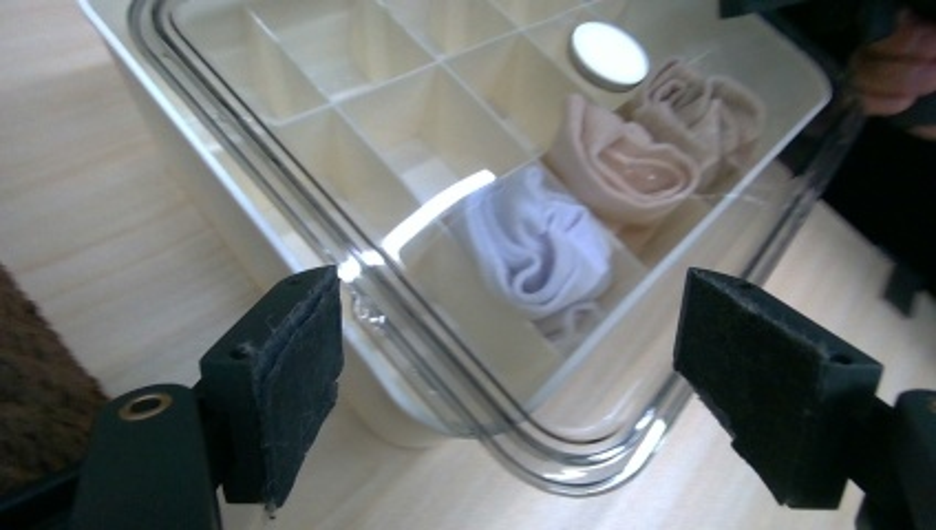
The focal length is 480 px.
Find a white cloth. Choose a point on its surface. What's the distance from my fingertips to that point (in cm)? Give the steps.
Where the fingertips would meet: pixel (509, 297), depth: about 11.4 cm
White cloth: pixel (535, 237), depth: about 15.6 cm
Ahead = object depth - fingertip depth = 15.6 - 11.4 = 4.2 cm
Right of the fingertips: about 1.2 cm
Down from the fingertips: about -1.7 cm
Straight-line distance = sqrt(ahead^2 + right^2 + down^2) = sqrt(4.2^2 + 1.2^2 + (-1.7)^2) = 4.7 cm
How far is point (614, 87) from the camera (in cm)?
19.1
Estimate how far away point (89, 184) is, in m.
0.195
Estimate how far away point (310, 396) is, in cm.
8.1
